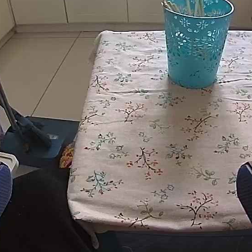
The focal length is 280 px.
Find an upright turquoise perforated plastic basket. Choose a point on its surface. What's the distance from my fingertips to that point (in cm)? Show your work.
Where the fingertips would meet: pixel (122, 158), depth ~ 13.1 cm
Upright turquoise perforated plastic basket: pixel (196, 41), depth ~ 47.5 cm
Forward = object depth - fingertip depth = 47.5 - 13.1 = 34.4 cm
Right of the fingertips ~ 13.0 cm
Down from the fingertips ~ -11.4 cm
Distance = sqrt(forward**2 + right**2 + down**2) = sqrt(34.4**2 + 13.0**2 + (-11.4)**2) = 38.5 cm
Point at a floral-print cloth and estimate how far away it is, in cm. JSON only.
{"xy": [215, 145], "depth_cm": 42.9}
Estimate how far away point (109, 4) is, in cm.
155.6
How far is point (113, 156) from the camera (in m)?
0.42
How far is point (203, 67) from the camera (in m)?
0.51
